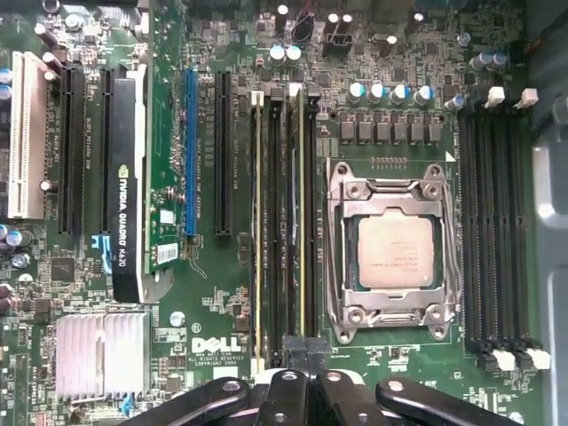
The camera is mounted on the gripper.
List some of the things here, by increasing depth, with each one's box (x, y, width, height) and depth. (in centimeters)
1. silver heat sink: [56, 312, 94, 87], 17.9 cm
2. green computer motherboard: [0, 0, 546, 426], 19.0 cm
3. silver computer processor: [358, 212, 76, 77], 19.7 cm

